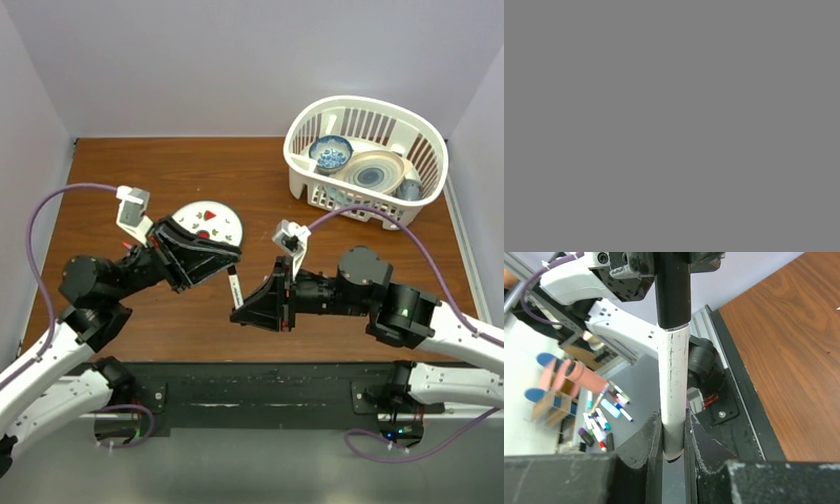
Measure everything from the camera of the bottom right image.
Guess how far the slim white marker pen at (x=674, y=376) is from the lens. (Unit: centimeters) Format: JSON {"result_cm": 10.3}
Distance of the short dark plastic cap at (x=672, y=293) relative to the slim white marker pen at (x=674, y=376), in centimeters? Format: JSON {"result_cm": 3.6}
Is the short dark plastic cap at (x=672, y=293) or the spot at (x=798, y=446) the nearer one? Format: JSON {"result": "short dark plastic cap at (x=672, y=293)"}
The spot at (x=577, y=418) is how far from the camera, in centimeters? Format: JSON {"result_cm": 85.0}
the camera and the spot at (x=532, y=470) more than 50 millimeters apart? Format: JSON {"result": false}
